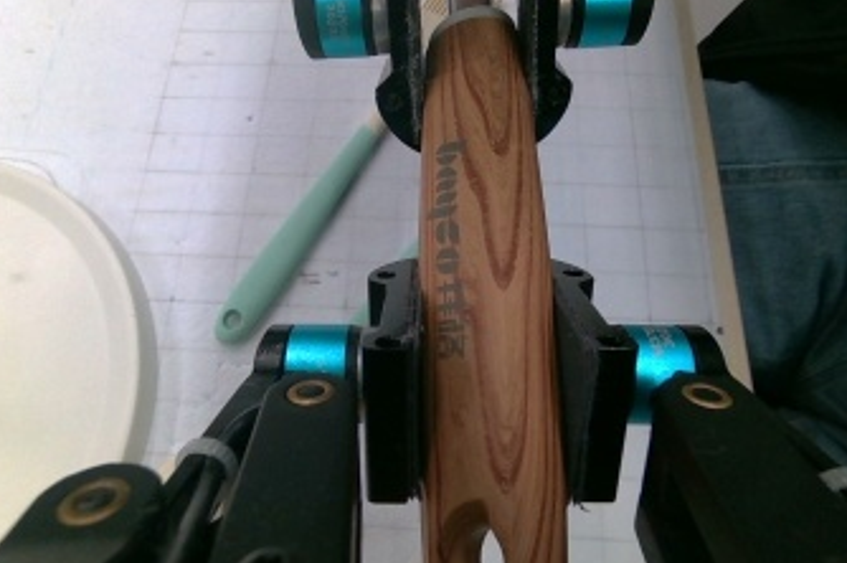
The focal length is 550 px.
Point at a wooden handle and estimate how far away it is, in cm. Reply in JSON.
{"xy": [493, 488], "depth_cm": 7.4}
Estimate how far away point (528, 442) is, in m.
0.07
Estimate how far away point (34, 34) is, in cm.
26.7
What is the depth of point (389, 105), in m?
0.10
